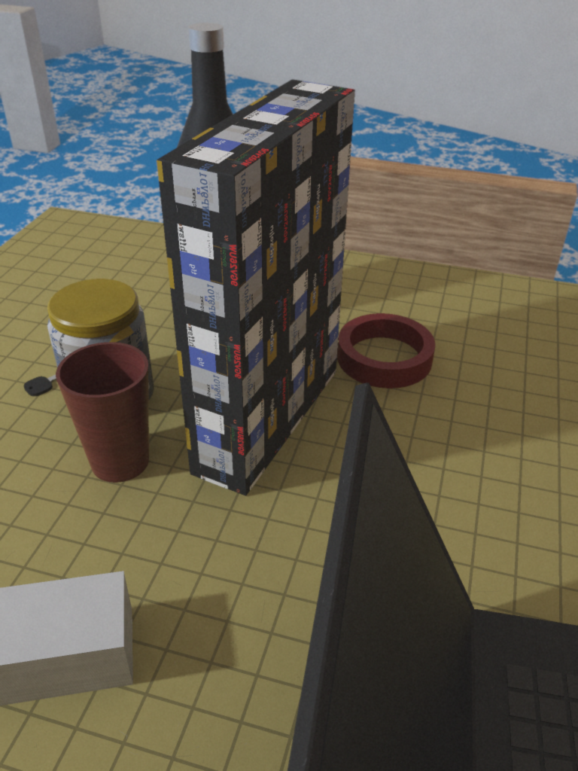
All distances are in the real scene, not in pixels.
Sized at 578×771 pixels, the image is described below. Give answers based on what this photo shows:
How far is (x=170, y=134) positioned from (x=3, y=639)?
2883 millimetres

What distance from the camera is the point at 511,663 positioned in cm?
47.5

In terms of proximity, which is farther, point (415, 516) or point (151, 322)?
point (151, 322)

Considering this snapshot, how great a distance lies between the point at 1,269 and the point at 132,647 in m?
0.570

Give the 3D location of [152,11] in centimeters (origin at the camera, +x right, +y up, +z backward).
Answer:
(-72.7, 199.0, -381.4)

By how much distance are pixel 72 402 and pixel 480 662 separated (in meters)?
0.348

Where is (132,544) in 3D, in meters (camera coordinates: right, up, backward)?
(-0.123, -0.125, -0.561)

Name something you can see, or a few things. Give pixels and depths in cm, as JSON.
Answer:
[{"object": "box", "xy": [257, 272], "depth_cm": 49.3}]

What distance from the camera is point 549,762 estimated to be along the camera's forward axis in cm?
42.5

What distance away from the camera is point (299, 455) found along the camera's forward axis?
640mm

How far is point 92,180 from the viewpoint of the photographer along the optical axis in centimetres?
266.0

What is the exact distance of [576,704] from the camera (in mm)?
452

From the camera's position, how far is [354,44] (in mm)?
3227

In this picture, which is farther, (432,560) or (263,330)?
(263,330)

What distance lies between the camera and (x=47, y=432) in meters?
0.660

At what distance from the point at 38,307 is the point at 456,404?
0.480 metres

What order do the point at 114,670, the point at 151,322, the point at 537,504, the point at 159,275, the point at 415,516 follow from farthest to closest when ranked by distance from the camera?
the point at 159,275
the point at 151,322
the point at 537,504
the point at 114,670
the point at 415,516

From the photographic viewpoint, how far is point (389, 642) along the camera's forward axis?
0.335 metres
